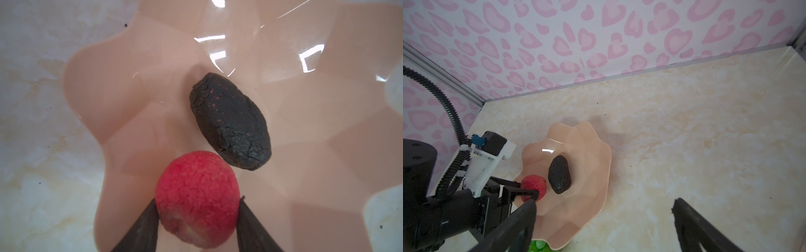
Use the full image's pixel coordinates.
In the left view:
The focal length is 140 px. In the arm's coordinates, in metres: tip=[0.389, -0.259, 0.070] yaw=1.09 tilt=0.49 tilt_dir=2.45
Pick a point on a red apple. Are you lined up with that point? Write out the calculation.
Red apple: pixel (197, 185)
Spot straight below the gripper: (195, 207)
Error right in the picture ≈ 0.000 m
Error up in the picture ≈ 0.019 m
Picture right, in the arm's axes = (cos(yaw), sin(yaw)) = (cos(1.09), sin(1.09)) = (0.462, 0.887)
Picture up, in the arm's axes = (-sin(yaw), cos(yaw)) = (-0.887, 0.462)
Move = error right × picture right + error up × picture up = 0.000 × (0.462, 0.887) + 0.019 × (-0.887, 0.462) = (-0.017, 0.009) m
Goal = tip + move = (0.389, -0.259) + (-0.017, 0.009) = (0.372, -0.250) m
Distance to move = √((-0.017)² + 0.009²) = 0.019 m
Lined up (within 0.02 m)? 0.019 < 0.02, so yes
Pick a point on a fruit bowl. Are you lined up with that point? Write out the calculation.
Fruit bowl: pixel (104, 91)
Spot straight below the gripper: (195, 207)
Error right in the picture ≈ -0.059 m
Error up in the picture ≈ 0.072 m
Picture right, in the arm's axes = (cos(yaw), sin(yaw)) = (cos(1.09), sin(1.09)) = (0.462, 0.887)
Picture up, in the arm's axes = (-sin(yaw), cos(yaw)) = (-0.887, 0.462)
Move = error right × picture right + error up × picture up = -0.059 × (0.462, 0.887) + 0.072 × (-0.887, 0.462) = (-0.091, -0.019) m
Goal = tip + move = (0.389, -0.259) + (-0.091, -0.019) = (0.298, -0.278) m
Distance to move = √((-0.091)² + (-0.019)²) = 0.093 m
Lined up (within 0.02 m)? 0.093 ≥ 0.02, so no
